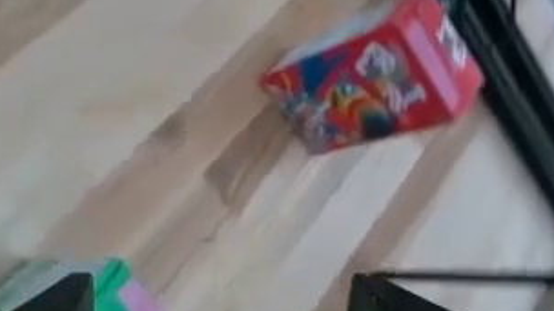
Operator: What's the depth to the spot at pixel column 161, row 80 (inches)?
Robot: around 14.9 inches
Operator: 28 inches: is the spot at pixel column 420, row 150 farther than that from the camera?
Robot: no
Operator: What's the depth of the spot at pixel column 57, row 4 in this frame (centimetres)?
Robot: around 34.0 centimetres
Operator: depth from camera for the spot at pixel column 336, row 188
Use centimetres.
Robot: around 46.4 centimetres
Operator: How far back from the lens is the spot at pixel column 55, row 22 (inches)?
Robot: around 13.3 inches
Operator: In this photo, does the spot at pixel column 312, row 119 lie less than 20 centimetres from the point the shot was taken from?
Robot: no
